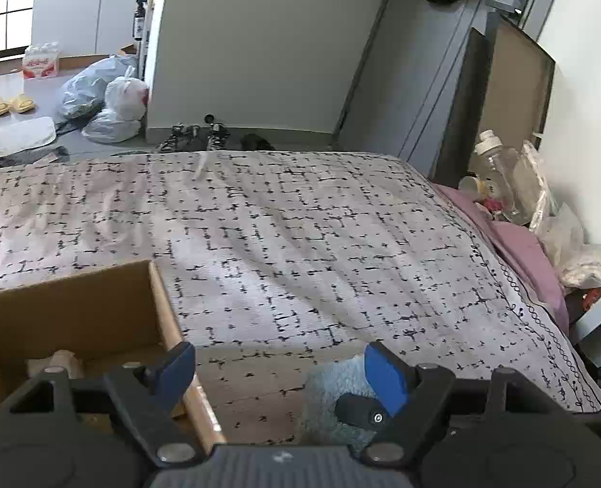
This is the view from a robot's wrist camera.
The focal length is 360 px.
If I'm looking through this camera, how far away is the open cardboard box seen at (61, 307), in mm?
~205 millimetres
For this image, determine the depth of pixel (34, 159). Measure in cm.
~111.2 centimetres
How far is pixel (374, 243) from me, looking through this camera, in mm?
~494 millimetres
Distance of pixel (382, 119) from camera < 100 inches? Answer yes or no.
yes
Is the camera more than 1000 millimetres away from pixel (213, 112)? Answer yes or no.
yes
